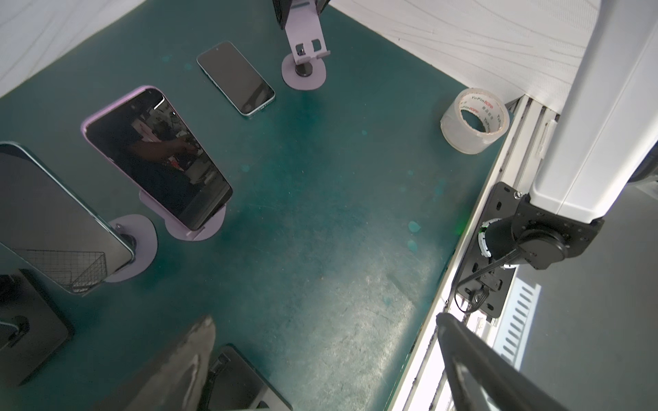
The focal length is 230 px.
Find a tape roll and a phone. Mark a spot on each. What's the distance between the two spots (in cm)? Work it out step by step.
Tape roll: pixel (474, 100), depth: about 41.0 cm
Phone: pixel (222, 62), depth: about 41.8 cm
Difference across the image: about 45.4 cm
Depth difference = 41.8 - 41.0 = 0.8 cm
Straight-line distance = sqrt(difference across the image^2 + depth difference^2) = sqrt(45.4^2 + 0.8^2) = 45.4 cm
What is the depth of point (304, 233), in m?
0.344
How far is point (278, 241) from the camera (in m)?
0.338
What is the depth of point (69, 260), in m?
0.241
